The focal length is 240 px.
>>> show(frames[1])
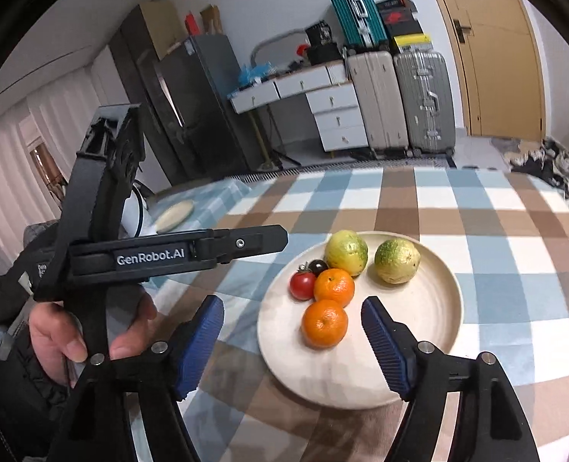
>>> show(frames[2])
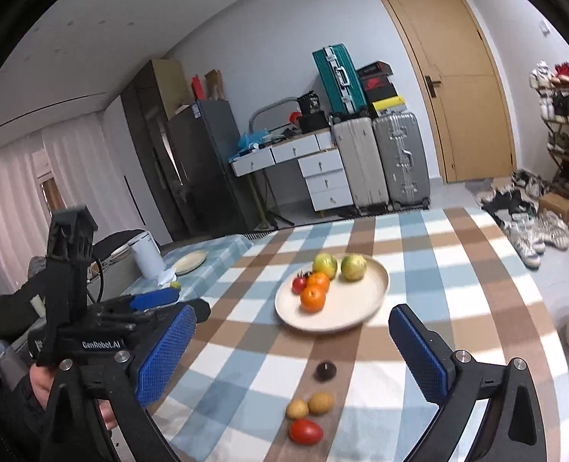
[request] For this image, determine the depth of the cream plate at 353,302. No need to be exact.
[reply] 360 mm or so.
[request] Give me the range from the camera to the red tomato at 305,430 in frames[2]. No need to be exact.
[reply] That's 169 mm.
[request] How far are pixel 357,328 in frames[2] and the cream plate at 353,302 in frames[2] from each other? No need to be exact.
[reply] Approximately 57 mm.
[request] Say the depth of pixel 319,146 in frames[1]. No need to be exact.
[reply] Around 2109 mm.
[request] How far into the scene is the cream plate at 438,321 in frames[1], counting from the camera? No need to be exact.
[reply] I'd estimate 171 mm.
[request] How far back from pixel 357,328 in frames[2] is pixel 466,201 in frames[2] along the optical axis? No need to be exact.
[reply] Something like 1158 mm.
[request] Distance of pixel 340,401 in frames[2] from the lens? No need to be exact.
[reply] It's roughly 211 mm from the lens.
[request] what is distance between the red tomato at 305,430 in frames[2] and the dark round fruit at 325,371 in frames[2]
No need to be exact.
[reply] They're about 83 mm apart.
